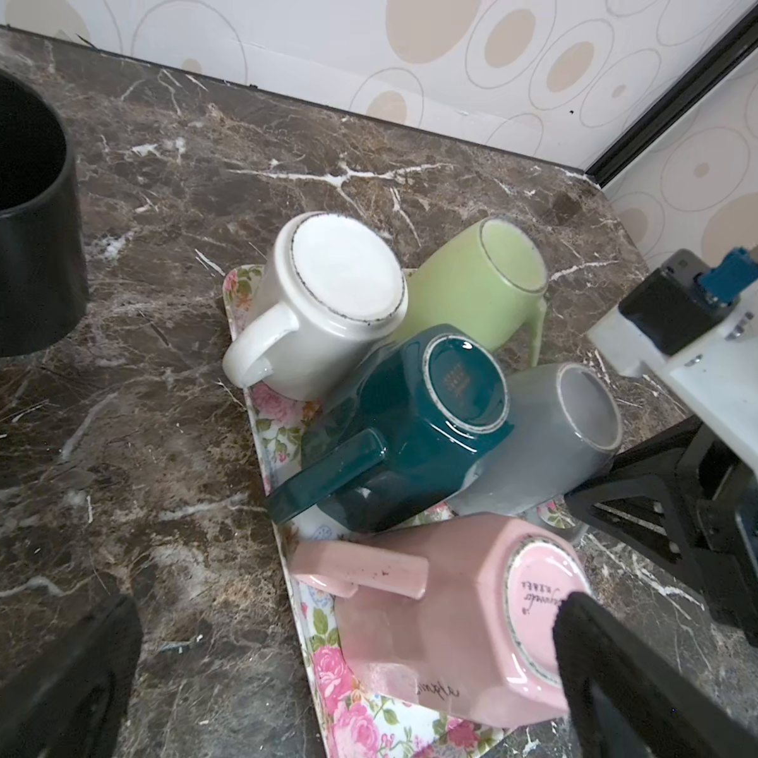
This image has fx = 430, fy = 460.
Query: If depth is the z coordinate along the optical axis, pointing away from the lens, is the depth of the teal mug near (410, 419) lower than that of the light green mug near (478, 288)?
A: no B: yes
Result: B
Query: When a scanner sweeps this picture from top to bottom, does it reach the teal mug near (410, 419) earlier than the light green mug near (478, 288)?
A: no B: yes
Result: A
